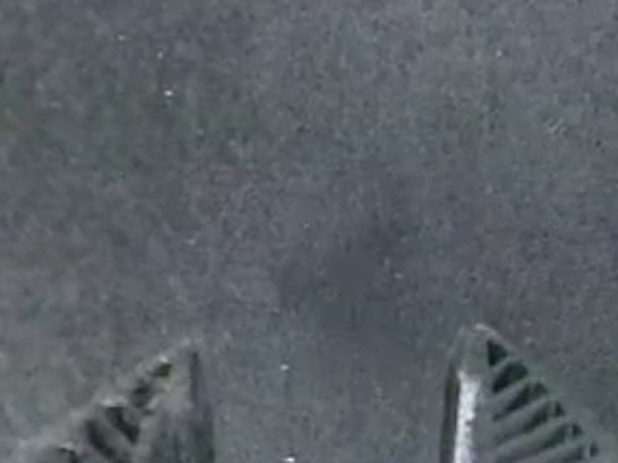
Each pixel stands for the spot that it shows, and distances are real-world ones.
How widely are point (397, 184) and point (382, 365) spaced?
3.0 centimetres

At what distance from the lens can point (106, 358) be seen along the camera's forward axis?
0.530 feet

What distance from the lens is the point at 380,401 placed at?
0.539 feet

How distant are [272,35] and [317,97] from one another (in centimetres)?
1.3

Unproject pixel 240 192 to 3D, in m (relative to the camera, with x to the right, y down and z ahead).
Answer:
(-0.011, -0.006, 0.163)

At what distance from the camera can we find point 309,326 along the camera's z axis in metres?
0.163

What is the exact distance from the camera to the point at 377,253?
0.538 feet

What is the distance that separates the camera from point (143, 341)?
16.2 centimetres

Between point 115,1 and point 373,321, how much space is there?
0.068 metres

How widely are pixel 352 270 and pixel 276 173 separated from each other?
2.1cm

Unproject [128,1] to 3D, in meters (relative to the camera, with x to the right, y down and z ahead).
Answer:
(-0.030, -0.038, 0.161)

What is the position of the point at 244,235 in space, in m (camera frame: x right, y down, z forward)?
(-0.011, 0.001, 0.163)

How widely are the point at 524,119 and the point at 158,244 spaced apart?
0.065 m

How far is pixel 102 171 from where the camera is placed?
161mm

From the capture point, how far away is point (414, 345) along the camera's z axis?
16.4 centimetres

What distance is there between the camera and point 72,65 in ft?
0.528

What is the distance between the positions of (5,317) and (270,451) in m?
0.049

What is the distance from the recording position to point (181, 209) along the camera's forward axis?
0.531ft
